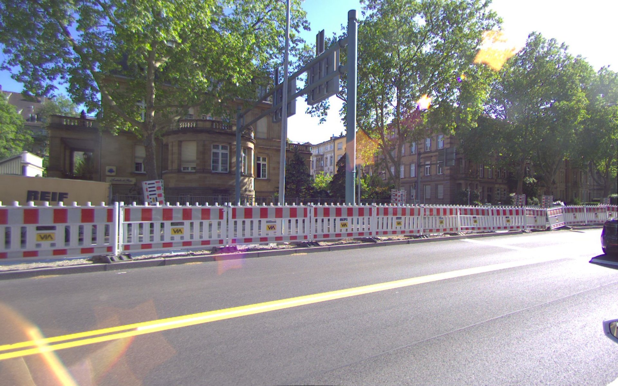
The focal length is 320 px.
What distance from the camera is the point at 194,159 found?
25.4m

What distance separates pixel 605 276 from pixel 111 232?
62.3 ft

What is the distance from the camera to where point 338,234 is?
29.4 ft

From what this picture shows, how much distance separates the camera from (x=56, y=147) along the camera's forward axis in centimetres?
2447

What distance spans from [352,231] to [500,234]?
6675 millimetres

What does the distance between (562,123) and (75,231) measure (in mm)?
41182

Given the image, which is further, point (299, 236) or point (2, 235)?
point (2, 235)

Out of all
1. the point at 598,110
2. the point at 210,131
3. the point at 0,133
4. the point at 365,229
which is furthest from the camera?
the point at 0,133

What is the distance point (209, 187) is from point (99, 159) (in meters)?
9.09

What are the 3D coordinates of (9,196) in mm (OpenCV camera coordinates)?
(-11601, 49, 12187)

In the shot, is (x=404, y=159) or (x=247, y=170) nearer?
(x=247, y=170)

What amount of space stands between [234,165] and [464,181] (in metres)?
36.9

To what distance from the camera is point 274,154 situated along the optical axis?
109 ft

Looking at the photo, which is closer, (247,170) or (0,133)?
(247,170)

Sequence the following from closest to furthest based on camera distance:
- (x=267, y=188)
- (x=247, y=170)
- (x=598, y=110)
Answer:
1. (x=247, y=170)
2. (x=267, y=188)
3. (x=598, y=110)

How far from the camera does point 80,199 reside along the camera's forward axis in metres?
13.3

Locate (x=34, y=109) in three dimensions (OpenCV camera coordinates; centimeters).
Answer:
(-5884, -1745, 6729)

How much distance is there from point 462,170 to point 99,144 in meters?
43.6

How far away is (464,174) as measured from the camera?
4573 cm

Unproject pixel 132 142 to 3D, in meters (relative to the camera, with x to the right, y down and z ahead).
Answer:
(-14.94, -4.27, 26.47)

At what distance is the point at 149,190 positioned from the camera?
60.6 ft

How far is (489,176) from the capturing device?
176 ft

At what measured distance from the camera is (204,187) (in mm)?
24910
